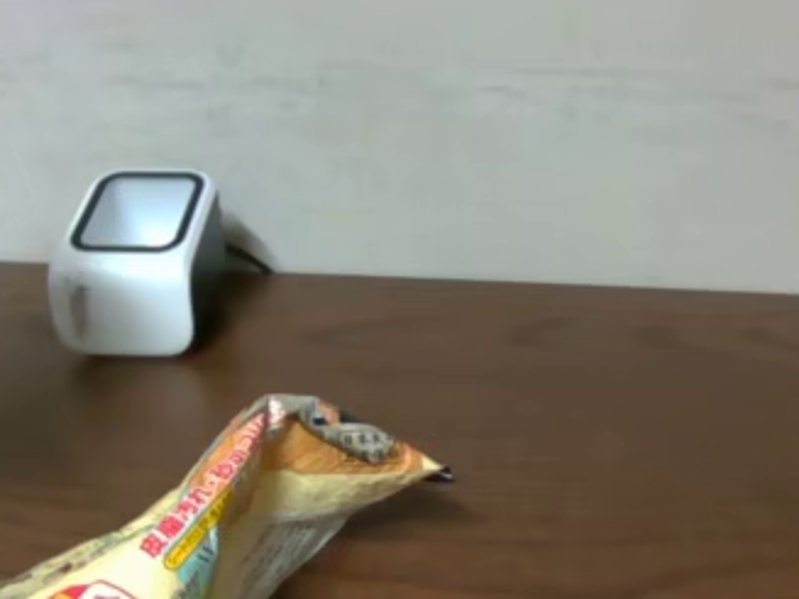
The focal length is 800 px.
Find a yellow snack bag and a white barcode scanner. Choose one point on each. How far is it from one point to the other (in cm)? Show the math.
Yellow snack bag: pixel (150, 595), depth ≈ 23.4 cm
White barcode scanner: pixel (140, 257), depth ≈ 47.4 cm
Offset across the image ≈ 17.6 cm
Depth offset = 47.4 - 23.4 = 24.0 cm
Total distance = sqrt(offset across the image^2 + depth offset^2) = sqrt(17.6^2 + 24.0^2) = 29.8 cm
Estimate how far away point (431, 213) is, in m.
0.588
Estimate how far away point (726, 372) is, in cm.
49.5
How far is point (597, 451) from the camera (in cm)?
41.9
